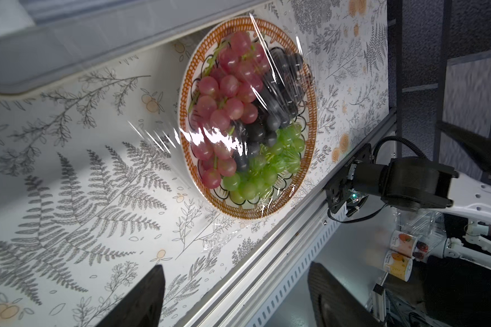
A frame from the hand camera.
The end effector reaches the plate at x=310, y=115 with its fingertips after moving 0.108 m to the right, 0.026 m up and 0.208 m forward.
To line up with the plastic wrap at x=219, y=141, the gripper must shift left.
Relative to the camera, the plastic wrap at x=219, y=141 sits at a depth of 0.173 m.
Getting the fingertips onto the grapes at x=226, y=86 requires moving 0.008 m to the left, 0.071 m up and 0.122 m forward.
